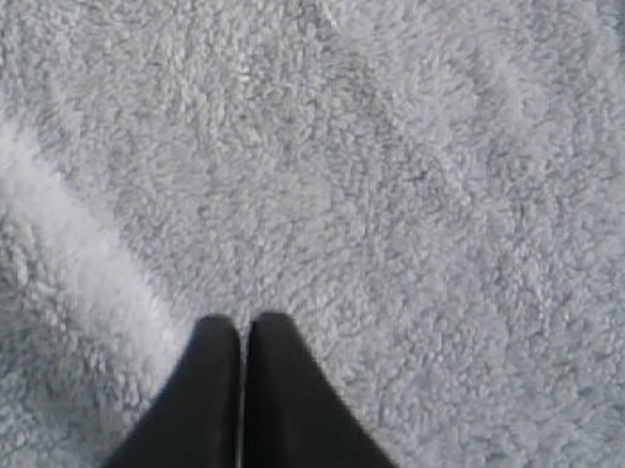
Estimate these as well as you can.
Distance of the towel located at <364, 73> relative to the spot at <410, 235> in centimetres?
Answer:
around 3.9 cm
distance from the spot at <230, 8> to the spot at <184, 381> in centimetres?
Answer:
around 12.8 cm
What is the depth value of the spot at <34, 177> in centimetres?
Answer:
around 19.1 cm
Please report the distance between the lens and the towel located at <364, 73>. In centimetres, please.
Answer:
around 20.5 cm
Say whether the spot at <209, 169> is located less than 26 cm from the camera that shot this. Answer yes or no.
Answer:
yes
